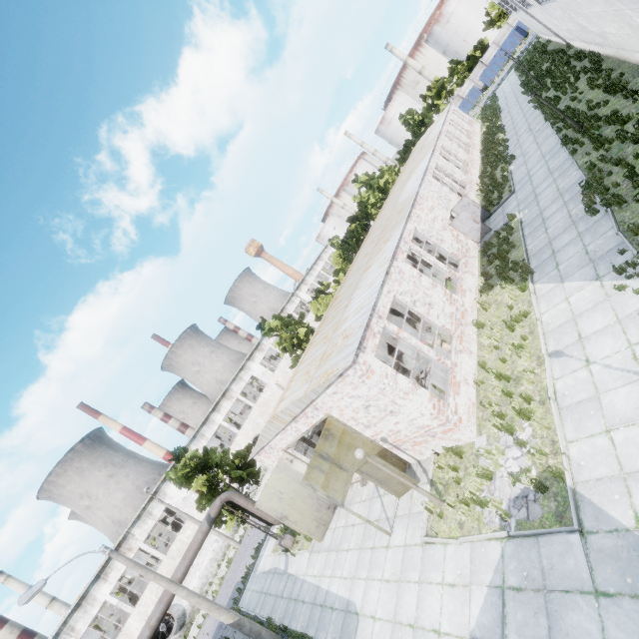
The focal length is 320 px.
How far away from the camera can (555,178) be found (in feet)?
52.3

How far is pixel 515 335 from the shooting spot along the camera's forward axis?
11836 mm

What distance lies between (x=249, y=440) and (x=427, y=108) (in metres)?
75.1

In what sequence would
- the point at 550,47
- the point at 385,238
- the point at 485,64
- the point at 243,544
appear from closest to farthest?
the point at 385,238
the point at 243,544
the point at 550,47
the point at 485,64

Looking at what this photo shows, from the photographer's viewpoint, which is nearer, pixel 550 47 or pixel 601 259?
pixel 601 259

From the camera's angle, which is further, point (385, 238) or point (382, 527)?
point (385, 238)

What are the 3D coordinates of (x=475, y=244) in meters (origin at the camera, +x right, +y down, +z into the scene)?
(9.70, -4.68, 19.84)

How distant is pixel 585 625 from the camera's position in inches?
223

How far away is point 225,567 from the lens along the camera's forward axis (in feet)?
101

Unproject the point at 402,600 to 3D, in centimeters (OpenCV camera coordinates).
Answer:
(250, 842, 957)

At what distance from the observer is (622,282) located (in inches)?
355

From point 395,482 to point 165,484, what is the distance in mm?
31922

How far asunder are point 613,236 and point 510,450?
303 inches

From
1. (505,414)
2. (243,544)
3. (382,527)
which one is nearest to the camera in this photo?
(505,414)

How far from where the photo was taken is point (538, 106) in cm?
2391

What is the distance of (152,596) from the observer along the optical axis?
29.3 meters

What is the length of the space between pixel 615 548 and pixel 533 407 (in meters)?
3.86

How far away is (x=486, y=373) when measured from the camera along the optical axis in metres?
12.1

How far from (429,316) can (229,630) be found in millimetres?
23949

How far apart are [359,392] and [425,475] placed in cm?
418

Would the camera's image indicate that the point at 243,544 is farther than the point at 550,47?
No

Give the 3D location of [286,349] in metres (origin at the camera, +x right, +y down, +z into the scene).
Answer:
(-3.24, 2.95, 30.94)

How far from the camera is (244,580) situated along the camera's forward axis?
74.8 feet
